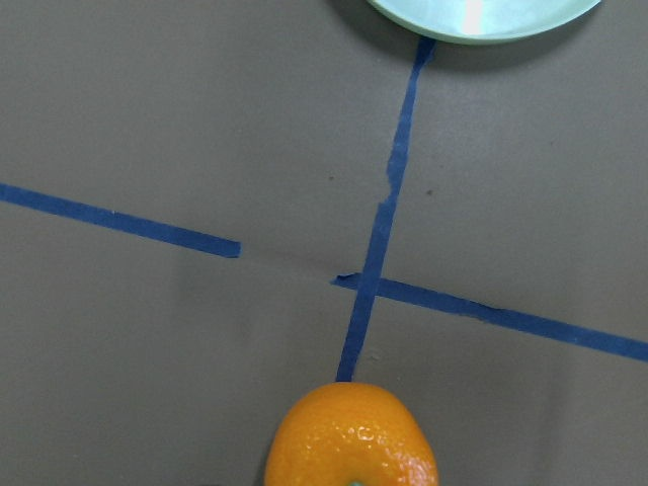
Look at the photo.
Find the depth of the spot at pixel (459, 75). Tell me briefly. Looks like 266 millimetres.
Can you measure the spot at pixel (200, 353) to the spot at pixel (335, 79)? Tell me briefly. Around 170 millimetres, point to point.
Find the distance between the spot at pixel (159, 219) and the camera. Tell me briefly. Roughly 260 millimetres.
what is distance of the spot at pixel (335, 79) to the camera
Answer in a sentence. It's about 268 millimetres away.
